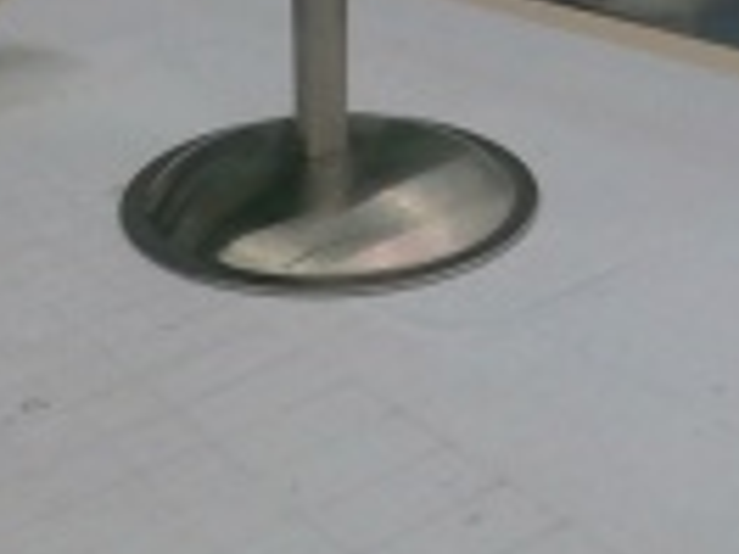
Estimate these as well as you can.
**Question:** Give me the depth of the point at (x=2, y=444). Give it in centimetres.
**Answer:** 31.9 centimetres

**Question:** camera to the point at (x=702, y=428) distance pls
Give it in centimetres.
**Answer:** 33.9 centimetres

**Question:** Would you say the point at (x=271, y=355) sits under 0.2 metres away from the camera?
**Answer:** No

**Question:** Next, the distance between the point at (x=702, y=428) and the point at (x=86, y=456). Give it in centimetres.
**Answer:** 15.7 centimetres

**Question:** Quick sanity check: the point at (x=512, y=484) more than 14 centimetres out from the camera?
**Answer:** Yes

